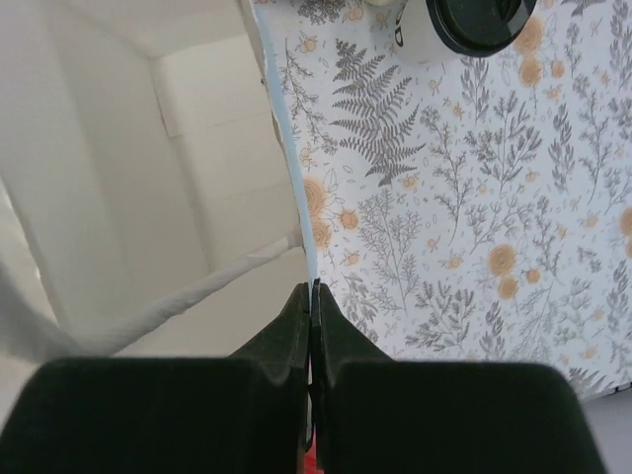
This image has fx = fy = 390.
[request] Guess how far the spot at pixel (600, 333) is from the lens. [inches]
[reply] Roughly 21.5 inches.
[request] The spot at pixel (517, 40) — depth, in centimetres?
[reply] Maybe 43.3 centimetres.
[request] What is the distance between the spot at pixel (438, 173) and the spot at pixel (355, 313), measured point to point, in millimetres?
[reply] Roughly 188 millimetres in a straight line.
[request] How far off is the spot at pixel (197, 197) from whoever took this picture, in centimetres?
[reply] Around 36.4 centimetres.
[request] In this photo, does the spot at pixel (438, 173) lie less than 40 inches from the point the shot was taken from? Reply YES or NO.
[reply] YES
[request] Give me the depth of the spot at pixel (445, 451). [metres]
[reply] I'd estimate 0.029 metres.
